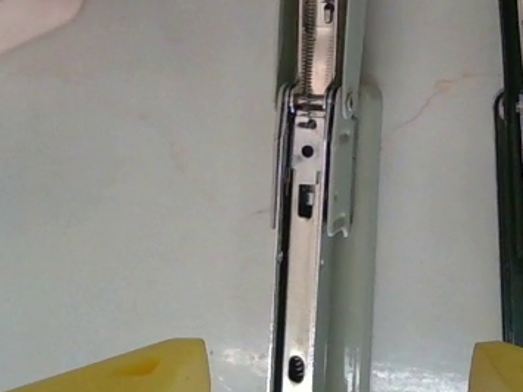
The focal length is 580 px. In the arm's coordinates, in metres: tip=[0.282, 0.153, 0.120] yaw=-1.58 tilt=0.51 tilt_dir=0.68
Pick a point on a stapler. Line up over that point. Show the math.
Stapler: at (327, 177)
Where the gripper would land: (444, 236)
Error right in the picture ≈ -0.032 m
Error up in the picture ≈ 0.022 m
Picture right, in the arm's axes = (cos(yaw), sin(yaw)) = (cos(-1.58), sin(-1.58)) = (-0.009, -1.000)
Picture up, in the arm's axes = (-sin(yaw), cos(yaw)) = (1.000, -0.009)
Move = error right * picture right + error up * picture up = -0.032 * (-0.009, -1.000) + 0.022 * (1.000, -0.009) = (0.022, 0.032) m
New position = tip + move = (0.282, 0.153) + (0.022, 0.032) = (0.304, 0.185) m
Length of the move = sqrt(0.022^2 + 0.032^2) = 0.039 m
Lined up before the move (within 0.02 m)? 0.039 >= 0.02, so no
